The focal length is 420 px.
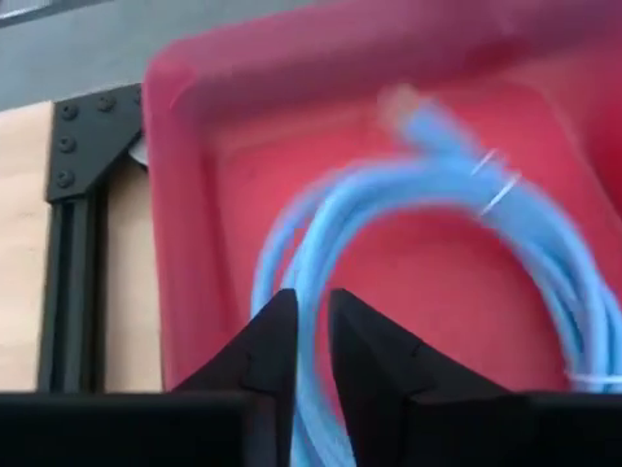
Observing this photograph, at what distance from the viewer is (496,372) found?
0.525 ft

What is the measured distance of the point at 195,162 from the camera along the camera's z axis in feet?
0.623

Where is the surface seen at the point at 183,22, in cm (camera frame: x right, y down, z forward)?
(-45.6, -75.1, 146.2)

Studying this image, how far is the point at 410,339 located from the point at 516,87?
0.176 metres

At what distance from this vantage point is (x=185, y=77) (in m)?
0.164

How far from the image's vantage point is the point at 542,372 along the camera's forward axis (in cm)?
16.0

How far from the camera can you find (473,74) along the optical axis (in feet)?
0.681

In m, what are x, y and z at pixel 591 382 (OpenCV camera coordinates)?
(0.091, 0.048, 0.142)

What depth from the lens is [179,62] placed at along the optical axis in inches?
6.34

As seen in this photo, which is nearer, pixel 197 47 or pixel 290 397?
pixel 290 397

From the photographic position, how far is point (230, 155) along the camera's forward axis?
209 mm

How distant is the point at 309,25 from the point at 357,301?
0.126m

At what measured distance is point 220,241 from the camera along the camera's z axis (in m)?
0.191

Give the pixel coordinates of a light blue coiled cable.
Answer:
(468,206)

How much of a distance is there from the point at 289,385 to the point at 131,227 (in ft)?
0.520

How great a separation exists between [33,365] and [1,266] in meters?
0.057

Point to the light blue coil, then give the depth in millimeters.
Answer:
(307,397), 127 millimeters

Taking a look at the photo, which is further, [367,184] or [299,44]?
[299,44]
